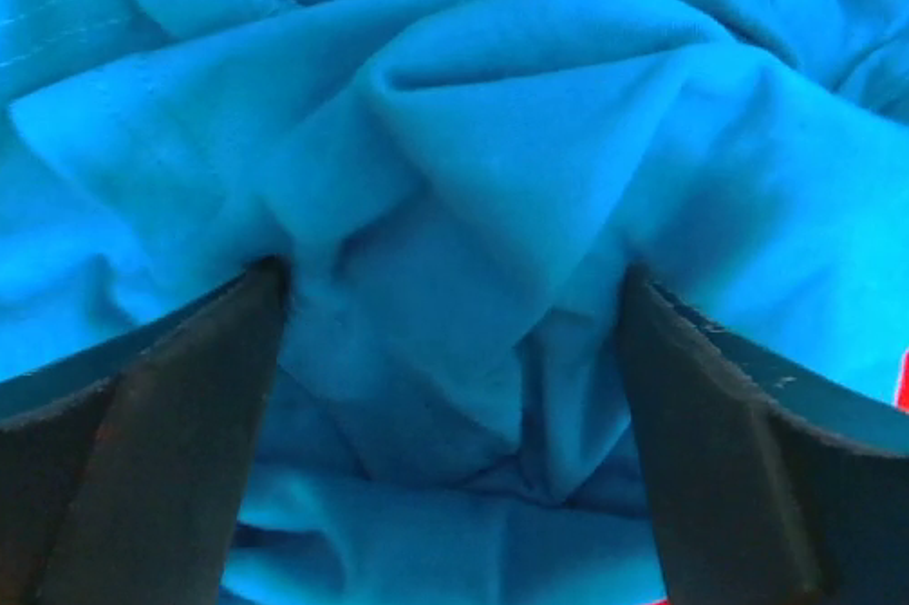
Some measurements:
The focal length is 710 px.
To bring the tool in line with the cloth seen at (577,22), nudge it right.
Measured along the approach axis, the fingertips are short of the cloth seen at (577,22) by 1.3 cm.
